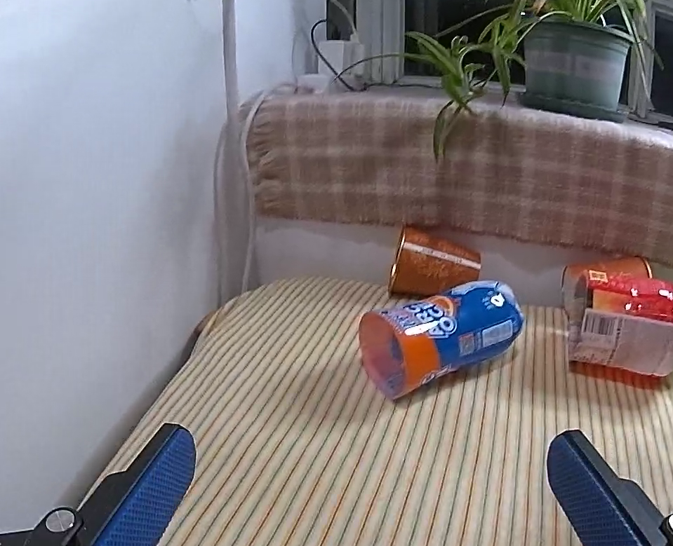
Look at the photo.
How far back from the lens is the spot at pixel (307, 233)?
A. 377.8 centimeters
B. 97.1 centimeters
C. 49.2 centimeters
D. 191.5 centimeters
C. 49.2 centimeters
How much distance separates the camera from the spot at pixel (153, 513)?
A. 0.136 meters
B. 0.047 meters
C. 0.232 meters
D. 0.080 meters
D. 0.080 meters
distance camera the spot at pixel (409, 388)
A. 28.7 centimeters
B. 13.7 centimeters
A. 28.7 centimeters
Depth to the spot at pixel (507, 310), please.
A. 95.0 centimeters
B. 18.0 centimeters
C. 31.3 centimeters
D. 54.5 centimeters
C. 31.3 centimeters
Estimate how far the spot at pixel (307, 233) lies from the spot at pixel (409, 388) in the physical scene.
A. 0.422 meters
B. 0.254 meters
B. 0.254 meters
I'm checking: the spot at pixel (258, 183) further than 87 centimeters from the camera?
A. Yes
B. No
B. No
